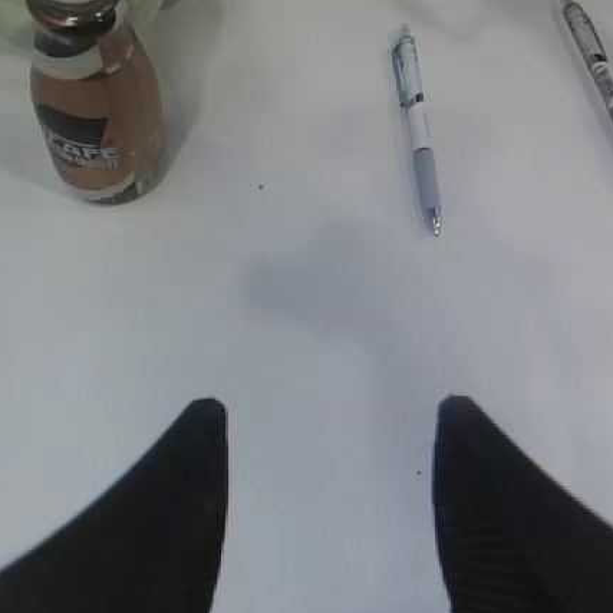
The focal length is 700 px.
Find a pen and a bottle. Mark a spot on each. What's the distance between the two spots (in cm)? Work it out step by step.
Pen: at (582, 27), depth ≈ 49.1 cm
Bottle: at (94, 76), depth ≈ 29.3 cm
Gap in the image plane ≈ 28.7 cm
Depth gap = 49.1 - 29.3 = 19.8 cm
Distance = sqrt(gap in the image plane^2 + depth gap^2) = sqrt(28.7^2 + 19.8^2) = 34.9 cm
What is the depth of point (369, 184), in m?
0.421
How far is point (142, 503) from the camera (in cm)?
8.5
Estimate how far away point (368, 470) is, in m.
0.360
